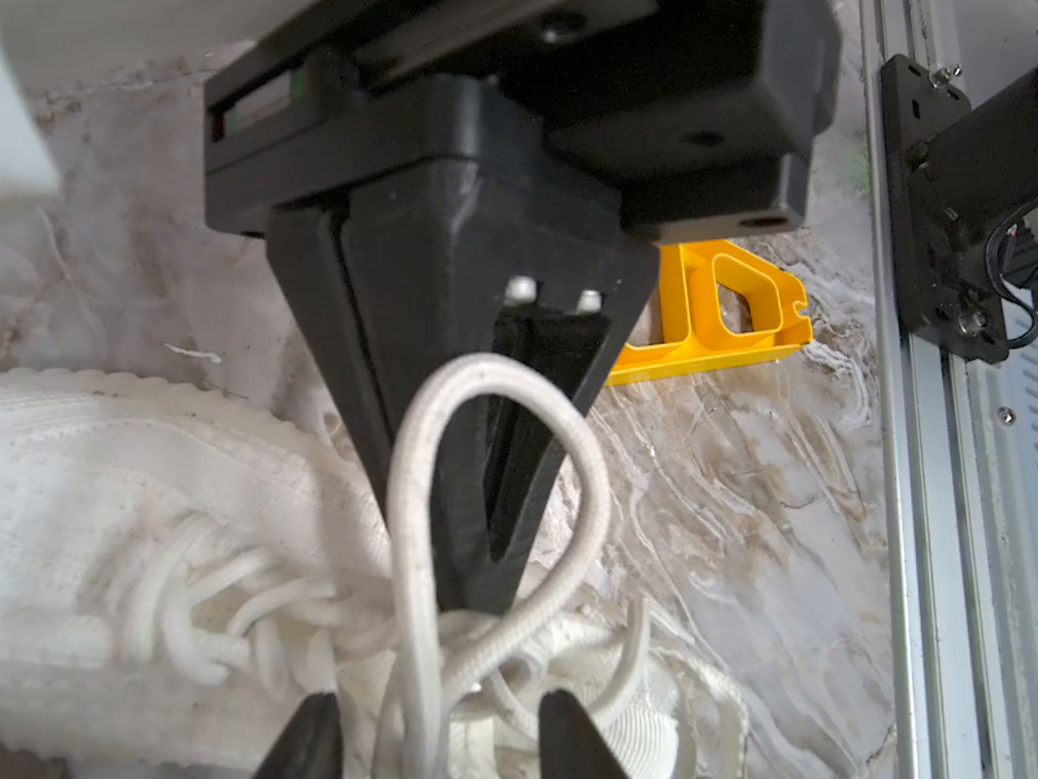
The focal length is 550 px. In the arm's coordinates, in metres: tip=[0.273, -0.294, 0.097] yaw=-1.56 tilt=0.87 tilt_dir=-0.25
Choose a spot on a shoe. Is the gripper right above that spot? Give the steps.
Shoe: pixel (85, 557)
Spot straight below the gripper: (441, 719)
Error right in the image ≈ -0.073 m
Error up in the image ≈ 0.030 m
Image right, in the arm's axes = (cos(yaw), sin(yaw)) = (cos(-1.56), sin(-1.56)) = (0.011, -1.000)
Image up, in the arm's axes = (-sin(yaw), cos(yaw)) = (1.000, 0.011)
Move = error right × image right + error up × image up = -0.073 × (0.011, -1.000) + 0.030 × (1.000, 0.011) = (0.029, 0.073) m
Goal = tip + move = (0.273, -0.294) + (0.029, 0.073) = (0.302, -0.221) m
Length of the move = √(0.029² + 0.073²) = 0.079 m
Lined up (within 0.02 m)? 0.079 ≥ 0.02, so no
